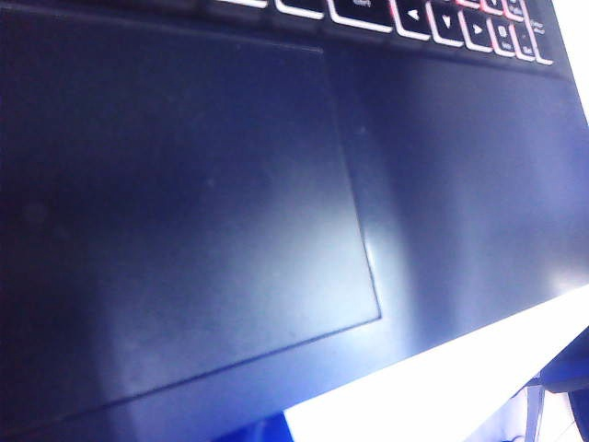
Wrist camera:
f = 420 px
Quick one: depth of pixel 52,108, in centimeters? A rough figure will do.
7 centimeters
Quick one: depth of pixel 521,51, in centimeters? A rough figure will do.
16 centimeters
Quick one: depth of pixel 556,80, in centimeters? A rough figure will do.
18 centimeters
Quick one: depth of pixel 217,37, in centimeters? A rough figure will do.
9 centimeters
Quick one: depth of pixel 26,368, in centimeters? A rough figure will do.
6 centimeters
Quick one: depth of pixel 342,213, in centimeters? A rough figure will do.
10 centimeters
